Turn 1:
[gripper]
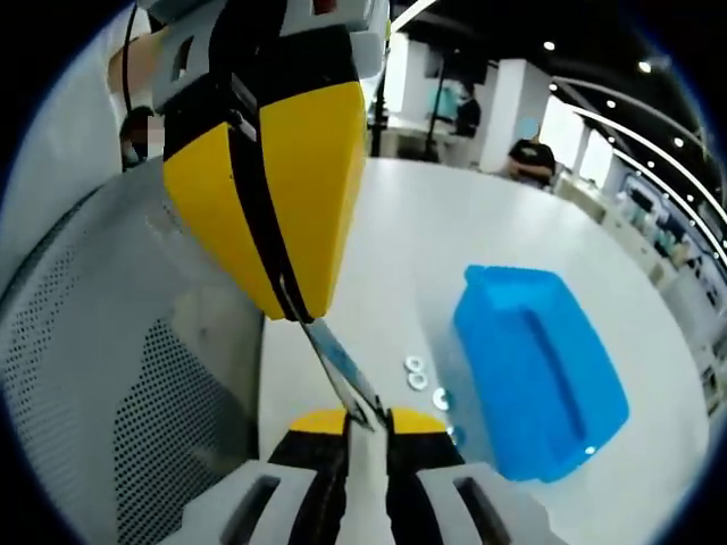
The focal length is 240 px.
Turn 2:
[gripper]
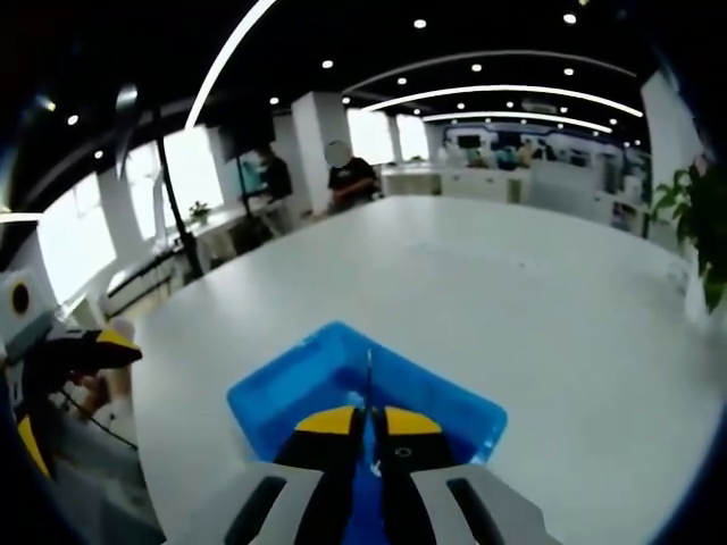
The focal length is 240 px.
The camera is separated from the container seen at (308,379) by 21.0 centimeters.
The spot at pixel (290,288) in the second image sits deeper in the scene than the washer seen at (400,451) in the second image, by 34.4 centimeters.
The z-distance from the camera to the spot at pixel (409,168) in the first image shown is 56.4 centimeters.
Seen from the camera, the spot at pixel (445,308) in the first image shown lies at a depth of 22.0 centimeters.
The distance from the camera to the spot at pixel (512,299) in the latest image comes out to 29.1 centimeters.
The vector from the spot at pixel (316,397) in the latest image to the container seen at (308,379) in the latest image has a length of 1.9 centimeters.
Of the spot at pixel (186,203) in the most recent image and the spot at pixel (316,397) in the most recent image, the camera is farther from the spot at pixel (186,203) in the most recent image.
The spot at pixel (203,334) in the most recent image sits 32.4 centimeters from the camera.
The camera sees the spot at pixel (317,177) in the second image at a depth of 345.6 centimeters.
